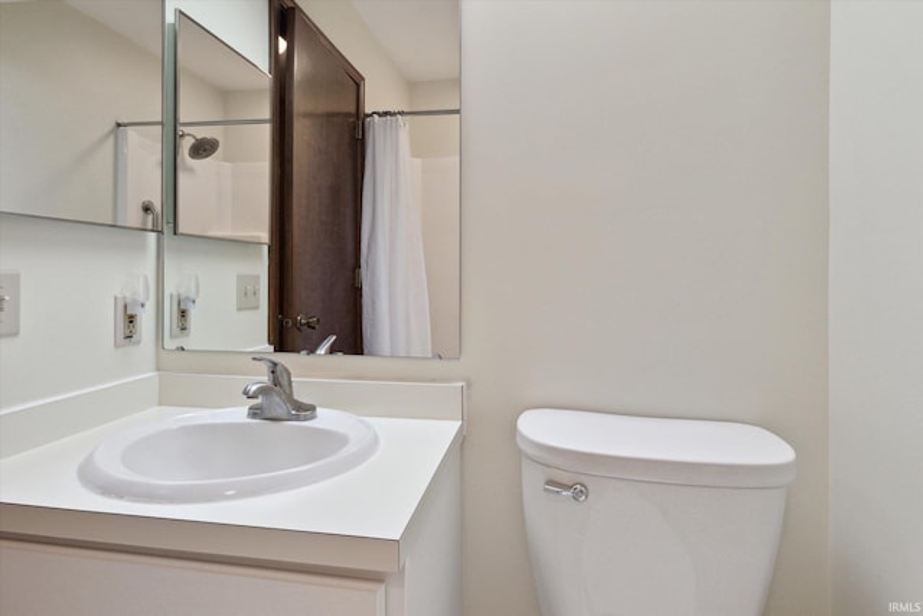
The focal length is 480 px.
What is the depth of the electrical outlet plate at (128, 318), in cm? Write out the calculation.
Endpoints: (123, 296), (123, 346)
Real span ~ 11.3 cm
Apparent span = 346 - 296 = 50 px
Distance from the camera = focal length * real span / apparent span = 480 * 11.3 / 50 = 108.5 cm
